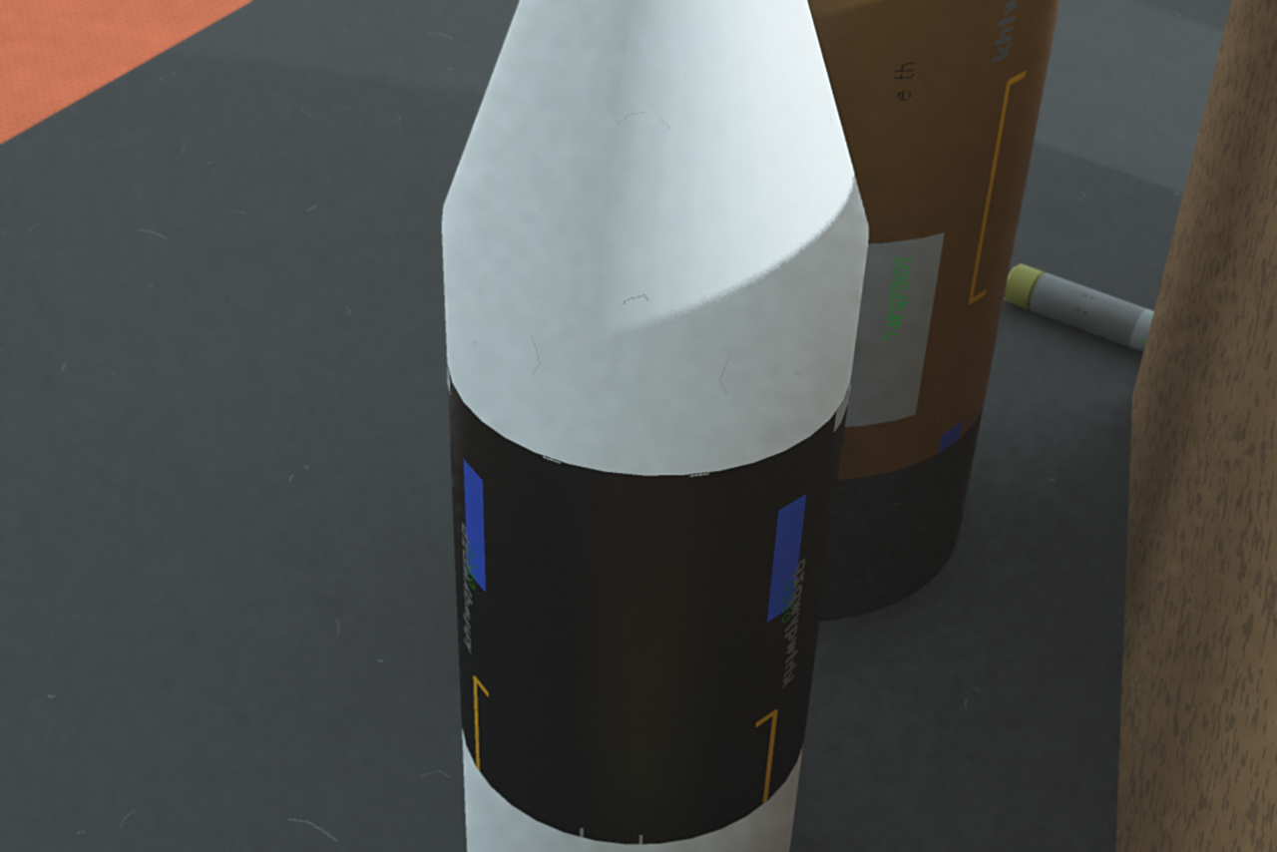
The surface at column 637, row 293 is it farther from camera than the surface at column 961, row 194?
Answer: nope
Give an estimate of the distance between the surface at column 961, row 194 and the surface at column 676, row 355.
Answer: about 0.122 m
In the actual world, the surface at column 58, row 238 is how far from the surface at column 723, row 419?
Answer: about 0.334 m
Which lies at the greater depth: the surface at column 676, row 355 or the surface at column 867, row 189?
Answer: the surface at column 867, row 189
